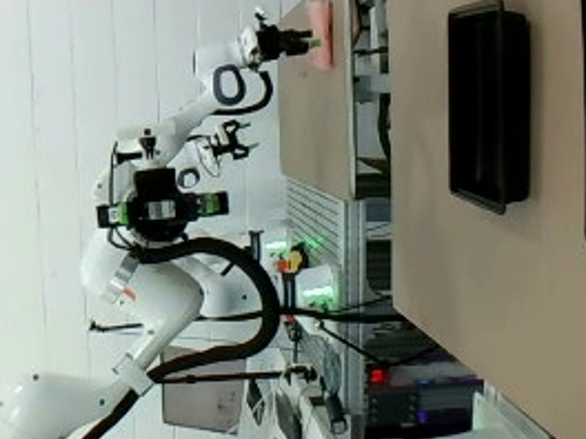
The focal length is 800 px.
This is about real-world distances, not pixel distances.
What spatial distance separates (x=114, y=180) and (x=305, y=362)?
5.811 ft

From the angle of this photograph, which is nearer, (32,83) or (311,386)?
(311,386)

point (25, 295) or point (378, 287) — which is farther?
point (25, 295)

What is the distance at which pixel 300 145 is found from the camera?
265.0 cm

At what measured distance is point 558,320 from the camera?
0.648m

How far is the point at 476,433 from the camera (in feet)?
3.471

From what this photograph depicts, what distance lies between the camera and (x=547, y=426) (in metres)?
0.664

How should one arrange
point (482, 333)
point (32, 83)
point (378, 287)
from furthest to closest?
point (32, 83) > point (378, 287) > point (482, 333)

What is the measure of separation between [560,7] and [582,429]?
34.3cm

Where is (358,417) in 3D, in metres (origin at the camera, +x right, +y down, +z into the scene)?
(0.186, 0.546, 2.145)

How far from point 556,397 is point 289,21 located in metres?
2.236

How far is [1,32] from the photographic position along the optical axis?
3498 mm

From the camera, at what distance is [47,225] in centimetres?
362.5

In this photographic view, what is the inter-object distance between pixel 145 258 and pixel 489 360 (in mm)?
483

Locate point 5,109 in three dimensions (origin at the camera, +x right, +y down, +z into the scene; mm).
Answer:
(-1340, -533, 3540)

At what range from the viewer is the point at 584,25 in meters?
0.523

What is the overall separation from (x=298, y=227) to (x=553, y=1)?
2149 millimetres

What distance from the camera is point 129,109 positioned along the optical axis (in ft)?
11.972

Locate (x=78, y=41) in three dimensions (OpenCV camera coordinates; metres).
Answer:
(-0.992, -0.853, 3.579)

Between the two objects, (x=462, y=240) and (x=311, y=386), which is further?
(x=311, y=386)

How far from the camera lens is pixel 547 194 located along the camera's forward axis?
66.2cm

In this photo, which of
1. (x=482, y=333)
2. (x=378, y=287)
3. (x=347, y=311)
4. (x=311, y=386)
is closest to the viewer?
(x=482, y=333)

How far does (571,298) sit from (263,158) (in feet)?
9.960
